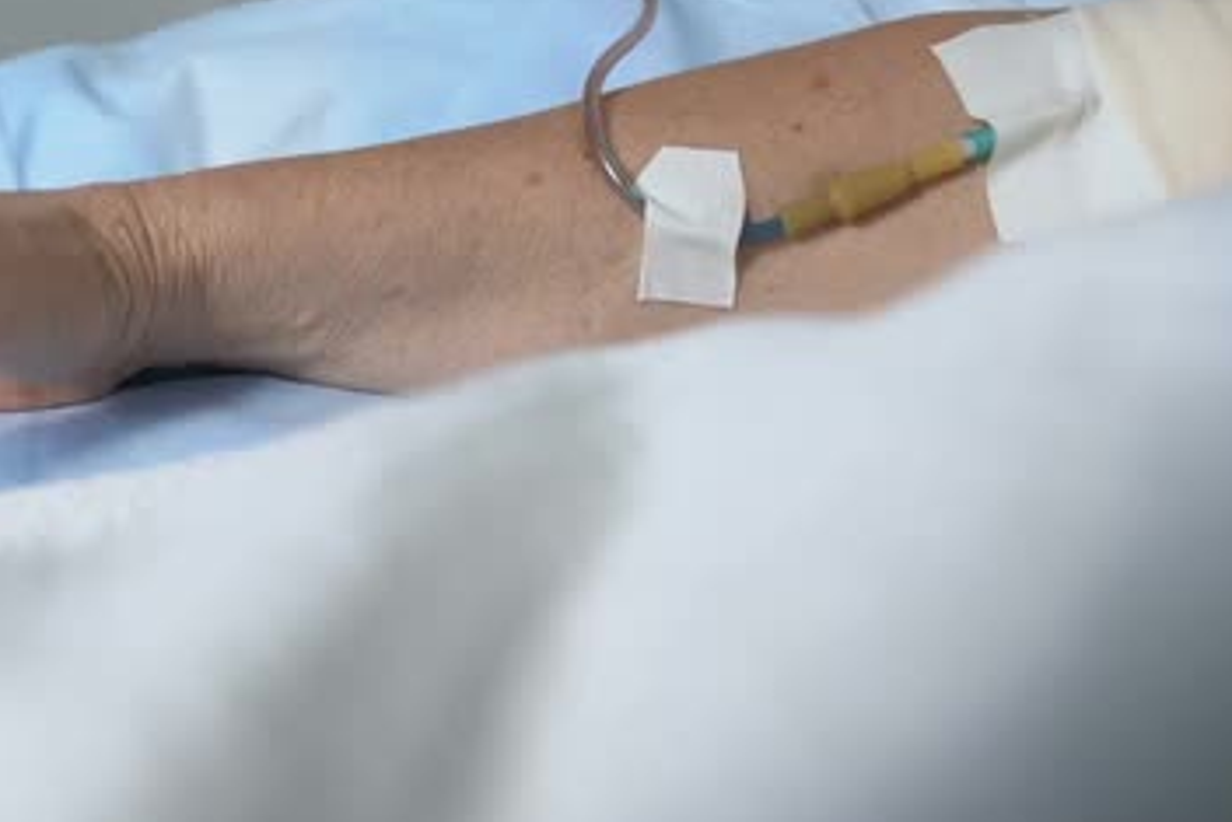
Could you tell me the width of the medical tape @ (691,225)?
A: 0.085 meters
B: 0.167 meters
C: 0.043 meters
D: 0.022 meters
D
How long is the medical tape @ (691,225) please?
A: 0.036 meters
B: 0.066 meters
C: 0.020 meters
A
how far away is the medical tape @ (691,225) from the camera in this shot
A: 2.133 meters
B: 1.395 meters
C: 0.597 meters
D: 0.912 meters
C
